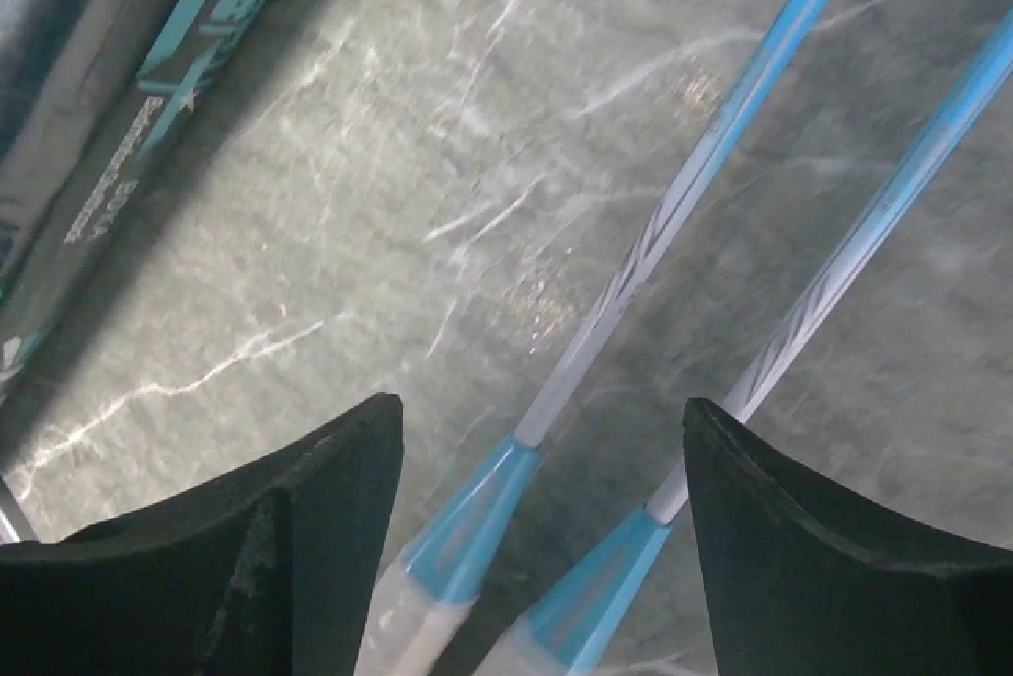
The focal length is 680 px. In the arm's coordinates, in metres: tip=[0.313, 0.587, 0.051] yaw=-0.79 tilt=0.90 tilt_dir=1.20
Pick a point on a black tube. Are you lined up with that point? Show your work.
Black tube: at (71, 44)
Spot straight below the gripper: (600, 388)
Error right in the picture ≈ -0.130 m
Error up in the picture ≈ 0.091 m
Picture right, in the arm's axes = (cos(yaw), sin(yaw)) = (cos(-0.79), sin(-0.79)) = (0.704, -0.710)
Picture up, in the arm's axes = (-sin(yaw), cos(yaw)) = (0.710, 0.704)
Move = error right × picture right + error up × picture up = -0.130 × (0.704, -0.710) + 0.091 × (0.710, 0.704) = (-0.027, 0.156) m
Target = tip + move = (0.313, 0.587) + (-0.027, 0.156) = (0.286, 0.743) m
Length of the move = √((-0.027)² + 0.156²) = 0.158 m
Lined up (within 0.02 m)? 0.158 ≥ 0.02, so no
